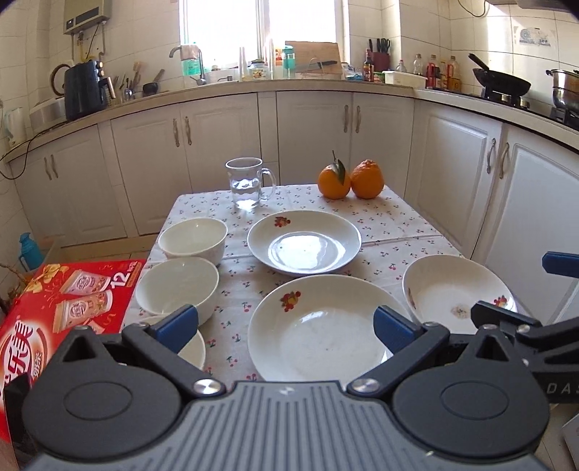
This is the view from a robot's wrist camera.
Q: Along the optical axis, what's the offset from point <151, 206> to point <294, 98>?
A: -17.1 centimeters
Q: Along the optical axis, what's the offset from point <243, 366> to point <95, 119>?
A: 70.1 centimeters
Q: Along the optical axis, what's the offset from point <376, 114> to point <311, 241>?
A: -75.9 centimeters
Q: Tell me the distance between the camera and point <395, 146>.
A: 133.7 centimeters
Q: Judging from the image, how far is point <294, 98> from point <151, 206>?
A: 92.2 centimeters
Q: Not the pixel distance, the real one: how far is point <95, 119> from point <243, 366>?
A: 135.2 centimeters
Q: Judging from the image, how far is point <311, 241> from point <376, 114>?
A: 109.3 centimeters
